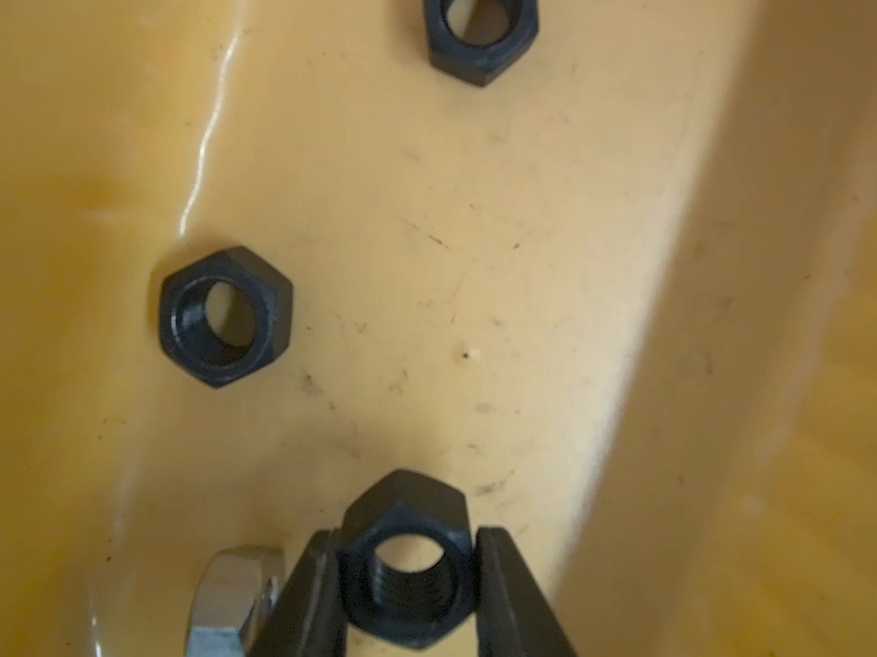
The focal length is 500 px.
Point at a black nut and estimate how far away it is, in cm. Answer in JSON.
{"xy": [192, 345], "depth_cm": 10.3}
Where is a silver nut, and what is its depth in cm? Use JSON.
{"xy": [236, 592], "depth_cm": 9.6}
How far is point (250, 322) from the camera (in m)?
0.11
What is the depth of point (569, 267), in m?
0.11
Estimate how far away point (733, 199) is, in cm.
10.5
